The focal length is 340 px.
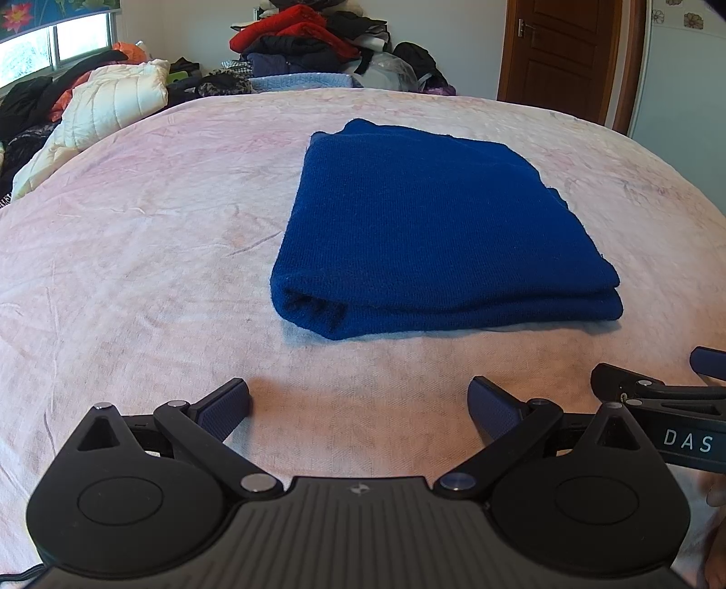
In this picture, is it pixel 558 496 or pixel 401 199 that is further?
pixel 401 199

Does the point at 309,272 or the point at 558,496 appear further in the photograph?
the point at 309,272

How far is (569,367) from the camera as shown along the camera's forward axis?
0.158m

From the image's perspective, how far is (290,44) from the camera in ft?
4.259

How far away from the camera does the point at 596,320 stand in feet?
0.594

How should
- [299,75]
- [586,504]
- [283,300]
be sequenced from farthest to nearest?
[299,75], [283,300], [586,504]

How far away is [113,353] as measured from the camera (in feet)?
0.520

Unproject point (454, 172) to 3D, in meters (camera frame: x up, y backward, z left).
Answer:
(0.096, -0.237, -0.071)

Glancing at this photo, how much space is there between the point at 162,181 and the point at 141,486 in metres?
0.366

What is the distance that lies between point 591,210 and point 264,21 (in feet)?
6.173

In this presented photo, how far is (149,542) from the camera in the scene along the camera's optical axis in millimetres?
37

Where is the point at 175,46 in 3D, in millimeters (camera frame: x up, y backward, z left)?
(2069, -1891, 1492)

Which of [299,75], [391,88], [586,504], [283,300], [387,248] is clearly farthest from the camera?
[391,88]

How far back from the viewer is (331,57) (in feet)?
4.643

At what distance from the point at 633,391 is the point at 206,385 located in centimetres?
19.9

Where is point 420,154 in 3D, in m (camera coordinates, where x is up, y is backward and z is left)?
(0.122, -0.263, -0.051)

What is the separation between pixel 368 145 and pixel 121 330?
232 millimetres

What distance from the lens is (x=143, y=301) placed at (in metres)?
0.188

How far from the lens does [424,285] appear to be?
17.8 centimetres

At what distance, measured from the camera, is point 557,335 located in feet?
0.571

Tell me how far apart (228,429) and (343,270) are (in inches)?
3.93

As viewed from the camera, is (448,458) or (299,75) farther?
(299,75)

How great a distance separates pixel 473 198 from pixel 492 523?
0.205 m
